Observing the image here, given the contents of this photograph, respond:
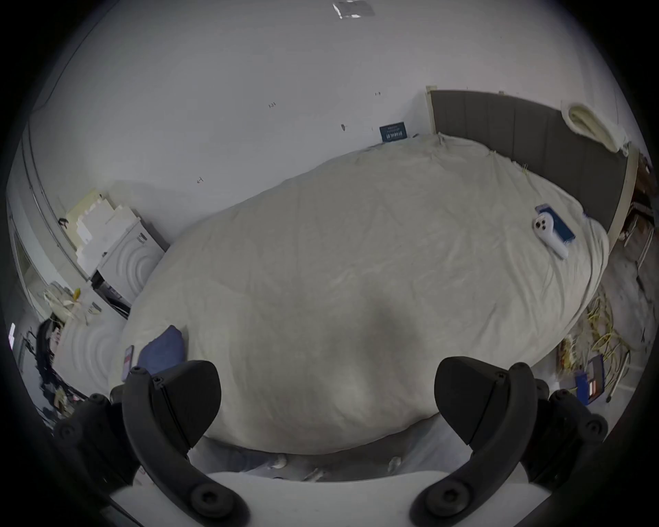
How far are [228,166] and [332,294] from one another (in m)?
1.122

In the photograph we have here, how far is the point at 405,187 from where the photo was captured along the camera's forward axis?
0.595 meters

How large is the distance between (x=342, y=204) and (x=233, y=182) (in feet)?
2.869

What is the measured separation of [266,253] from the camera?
1.940 ft

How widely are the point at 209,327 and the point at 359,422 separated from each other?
436 millimetres

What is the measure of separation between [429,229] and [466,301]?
212mm

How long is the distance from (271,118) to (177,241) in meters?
1.004

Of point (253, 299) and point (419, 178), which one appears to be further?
point (419, 178)

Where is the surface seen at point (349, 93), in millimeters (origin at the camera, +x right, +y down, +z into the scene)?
(112, -985, 839)

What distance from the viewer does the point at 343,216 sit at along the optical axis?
1.945ft

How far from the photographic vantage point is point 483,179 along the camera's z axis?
0.485m

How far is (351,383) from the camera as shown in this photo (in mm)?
280

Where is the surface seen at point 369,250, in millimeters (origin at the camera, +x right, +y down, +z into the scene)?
(95, -31, 461)

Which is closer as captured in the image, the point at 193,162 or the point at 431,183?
the point at 431,183

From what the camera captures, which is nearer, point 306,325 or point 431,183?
point 306,325

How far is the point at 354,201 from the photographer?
63.5cm

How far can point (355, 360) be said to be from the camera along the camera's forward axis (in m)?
0.305

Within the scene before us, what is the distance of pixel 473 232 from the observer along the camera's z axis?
1.269ft

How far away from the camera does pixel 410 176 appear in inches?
24.92

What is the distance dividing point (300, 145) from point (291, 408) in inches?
48.26

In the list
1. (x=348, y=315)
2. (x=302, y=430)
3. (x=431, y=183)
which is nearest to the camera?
(x=302, y=430)

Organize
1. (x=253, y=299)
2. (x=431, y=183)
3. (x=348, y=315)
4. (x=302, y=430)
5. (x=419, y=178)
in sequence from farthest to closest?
(x=419, y=178)
(x=431, y=183)
(x=253, y=299)
(x=348, y=315)
(x=302, y=430)

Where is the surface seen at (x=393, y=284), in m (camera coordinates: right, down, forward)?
(0.129, 0.042, 0.380)
